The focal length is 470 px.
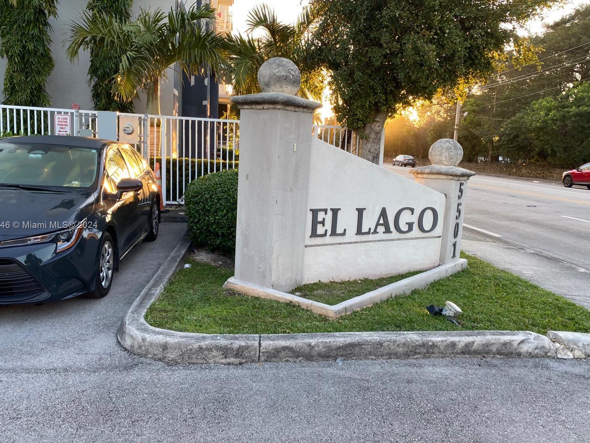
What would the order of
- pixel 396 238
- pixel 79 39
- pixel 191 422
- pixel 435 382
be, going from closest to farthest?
pixel 191 422 → pixel 435 382 → pixel 396 238 → pixel 79 39

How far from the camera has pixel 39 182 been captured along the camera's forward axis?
16.5 ft

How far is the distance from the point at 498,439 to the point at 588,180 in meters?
30.0

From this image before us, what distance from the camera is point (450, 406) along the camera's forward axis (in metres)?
3.25

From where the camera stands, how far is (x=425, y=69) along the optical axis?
33.7ft

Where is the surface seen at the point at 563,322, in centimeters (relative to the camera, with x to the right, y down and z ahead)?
(271, 102, 470)

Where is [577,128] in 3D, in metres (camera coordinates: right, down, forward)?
(21.28, -7.04, 35.25)

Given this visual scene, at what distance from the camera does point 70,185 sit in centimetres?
505

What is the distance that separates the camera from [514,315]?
4.79 m

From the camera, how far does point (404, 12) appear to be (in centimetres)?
1002

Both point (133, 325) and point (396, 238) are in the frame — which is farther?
point (396, 238)

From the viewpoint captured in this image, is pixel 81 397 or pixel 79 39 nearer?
pixel 81 397

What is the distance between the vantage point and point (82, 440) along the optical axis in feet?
8.95

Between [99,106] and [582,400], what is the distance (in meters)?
12.5

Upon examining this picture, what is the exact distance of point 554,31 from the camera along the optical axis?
133 feet

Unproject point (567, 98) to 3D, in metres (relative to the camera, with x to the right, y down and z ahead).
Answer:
(21.36, -9.61, 36.61)

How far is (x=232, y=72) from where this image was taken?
11119mm

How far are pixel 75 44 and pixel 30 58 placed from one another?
2000mm

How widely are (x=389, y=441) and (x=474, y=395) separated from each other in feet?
3.07

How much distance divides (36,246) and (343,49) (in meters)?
8.70

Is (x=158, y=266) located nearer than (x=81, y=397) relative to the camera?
No

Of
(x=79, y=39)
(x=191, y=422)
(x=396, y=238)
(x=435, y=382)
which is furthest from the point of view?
(x=79, y=39)

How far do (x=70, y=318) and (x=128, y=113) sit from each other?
682cm
